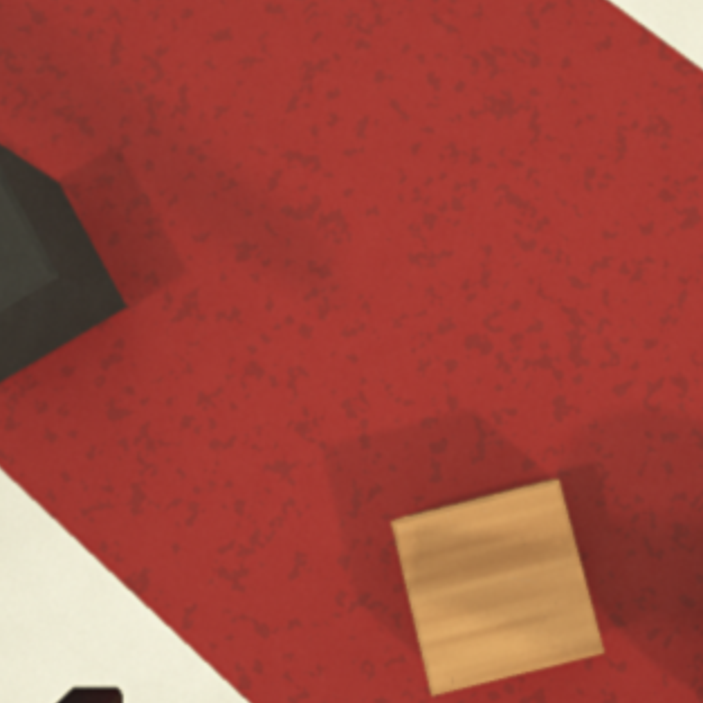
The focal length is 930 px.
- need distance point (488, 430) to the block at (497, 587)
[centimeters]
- About 4.3 cm
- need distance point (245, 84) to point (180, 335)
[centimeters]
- About 7.2 cm
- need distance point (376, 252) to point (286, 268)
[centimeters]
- About 2.4 cm
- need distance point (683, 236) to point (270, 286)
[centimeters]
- About 11.0 cm
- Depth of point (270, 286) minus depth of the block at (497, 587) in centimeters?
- About 4.2 cm
